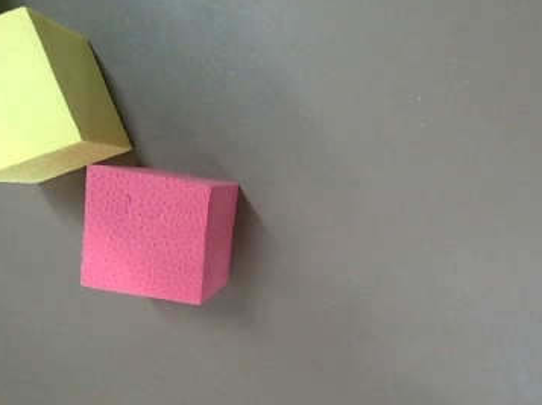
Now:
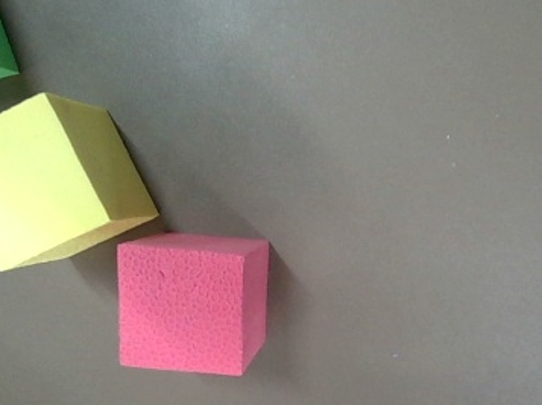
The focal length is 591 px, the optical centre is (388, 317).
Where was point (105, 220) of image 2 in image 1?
[76, 139]
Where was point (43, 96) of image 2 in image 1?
[23, 10]
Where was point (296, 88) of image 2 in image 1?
[276, 36]
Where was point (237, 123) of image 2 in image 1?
[216, 65]
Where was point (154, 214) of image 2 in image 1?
[127, 147]
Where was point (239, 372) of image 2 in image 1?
[197, 301]
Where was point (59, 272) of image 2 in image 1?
[27, 195]
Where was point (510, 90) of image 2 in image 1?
[482, 58]
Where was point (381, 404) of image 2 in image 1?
[336, 354]
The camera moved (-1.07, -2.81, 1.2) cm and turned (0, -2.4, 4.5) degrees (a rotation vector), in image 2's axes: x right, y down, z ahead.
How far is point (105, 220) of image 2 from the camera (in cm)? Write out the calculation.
Same point in image 1: (76, 139)
Lens distortion: small
Corrected for the turn = (76, 139) rotated by (0, 2.4, -4.5) degrees = (94, 166)
Parallax in y = 166 - 220 = -54 px
Pixels from centre = 166 - 317 = -151 px
Depth = (focal length * move down - pixels from centre * move ahead) / parallax = (591 * (-2.81) - (-151) * 1.2) / (-54) = (-1660.71 - (-181.2)) / (-54) = -1479.51 / (-54) = 27.4 cm
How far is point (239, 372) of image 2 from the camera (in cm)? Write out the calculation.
Same point in image 1: (197, 301)
Lens distortion: small
Corrected for the turn = (197, 301) rotated by (0, 2.4, -4.5) degrees = (223, 315)
Parallax in y = 315 - 372 = -57 px
Pixels from centre = 315 - 317 = -2 px
Depth = (focal length * move down - pixels from centre * move ahead) / parallax = (591 * (-2.81) - (-2) * 1.2) / (-57) = (-1660.71 - (-2.4)) / (-57) = -1658.31 / (-57) = 29.1 cm
